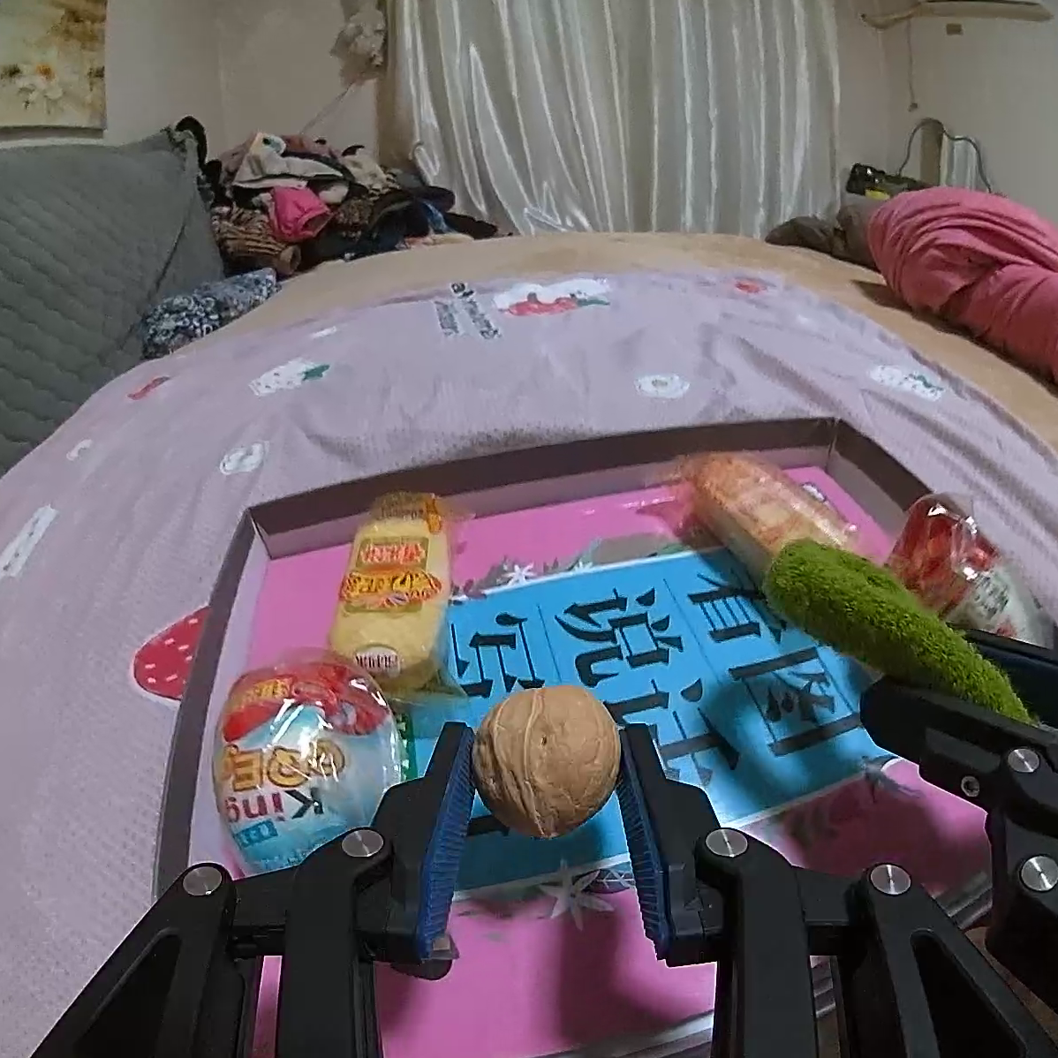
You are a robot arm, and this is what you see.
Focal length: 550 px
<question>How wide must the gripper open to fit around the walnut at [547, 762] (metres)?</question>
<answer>0.031 m</answer>
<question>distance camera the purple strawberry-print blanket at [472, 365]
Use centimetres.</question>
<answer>37.6 cm</answer>
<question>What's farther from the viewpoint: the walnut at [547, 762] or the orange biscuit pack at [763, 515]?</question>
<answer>the orange biscuit pack</answer>
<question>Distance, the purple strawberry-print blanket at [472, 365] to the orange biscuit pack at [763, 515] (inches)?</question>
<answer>10.4 in</answer>
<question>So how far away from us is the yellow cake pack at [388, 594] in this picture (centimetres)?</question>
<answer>18.0 cm</answer>
